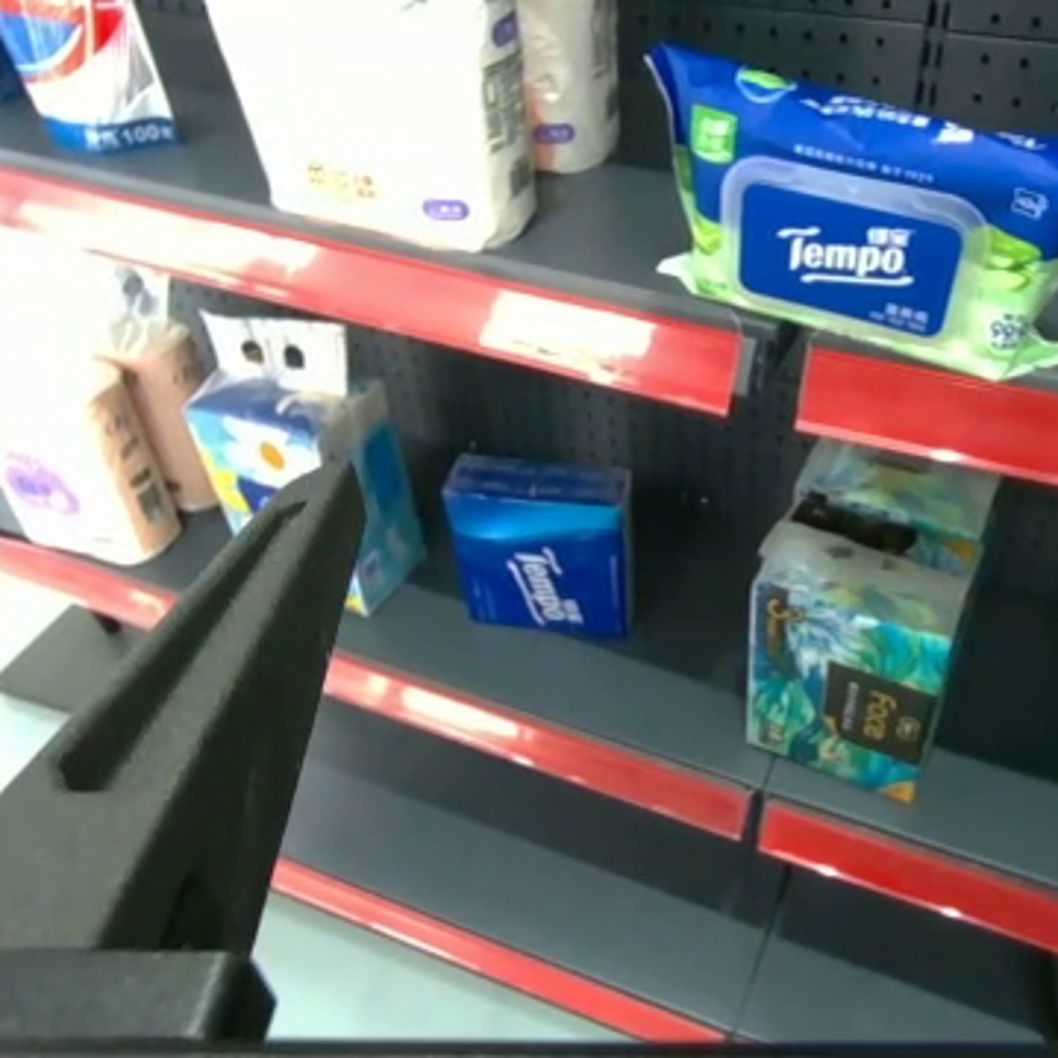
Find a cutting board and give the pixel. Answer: I can't spot any cutting board.
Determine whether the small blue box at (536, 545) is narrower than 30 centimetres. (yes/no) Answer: yes
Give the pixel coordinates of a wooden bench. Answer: The camera can't see the wooden bench from here.
